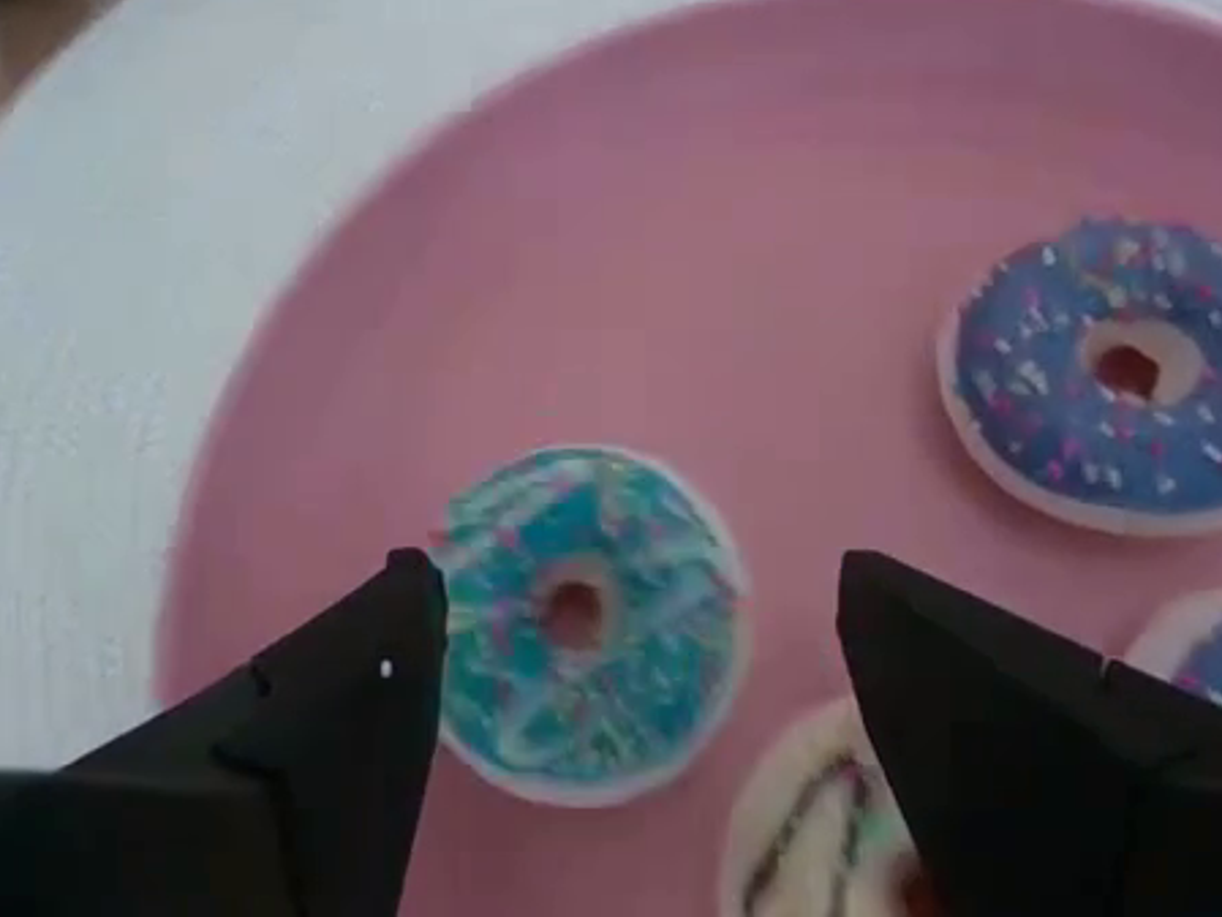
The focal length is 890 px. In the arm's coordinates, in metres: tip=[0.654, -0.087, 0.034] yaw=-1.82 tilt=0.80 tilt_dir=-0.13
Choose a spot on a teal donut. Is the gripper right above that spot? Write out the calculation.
Teal donut: pixel (578, 613)
Going straight down, the gripper lands at: (647, 599)
Error right in the image ≈ -0.009 m
Error up in the image ≈ -0.001 m
Image right, in the arm's axes = (cos(yaw), sin(yaw)) = (cos(-1.82), sin(-1.82)) = (-0.247, -0.969)
Image up, in the arm's axes = (-sin(yaw), cos(yaw)) = (0.969, -0.247)
Move = error right × image right + error up × image up = -0.009 × (-0.247, -0.969) + (-0.001) × (0.969, -0.247) = (0.001, 0.009) m
Target = tip + move = (0.654, -0.087) + (0.001, 0.009) = (0.655, -0.078) m
Length of the move = √(0.001² + 0.009²) = 0.009 m
Lined up (within 0.02 m)? 0.009 < 0.02, so yes
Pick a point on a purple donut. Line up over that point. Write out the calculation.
Purple donut: pixel (1136, 376)
Going straight down, the gripper lands at: (647, 599)
Error right in the image ≈ 0.068 m
Error up in the image ≈ 0.030 m
Image right, in the arm's axes = (cos(yaw), sin(yaw)) = (cos(-1.82), sin(-1.82)) = (-0.247, -0.969)
Image up, in the arm's axes = (-sin(yaw), cos(yaw)) = (0.969, -0.247)
Move = error right × image right + error up × image up = 0.068 × (-0.247, -0.969) + 0.030 × (0.969, -0.247) = (0.012, -0.073) m
Target = tip + move = (0.654, -0.087) + (0.012, -0.073) = (0.666, -0.160) m
Length of the move = √(0.012² + (-0.073)²) = 0.074 m
Lined up to begin with (within 0.02 m)? 0.074 ≥ 0.02, so no
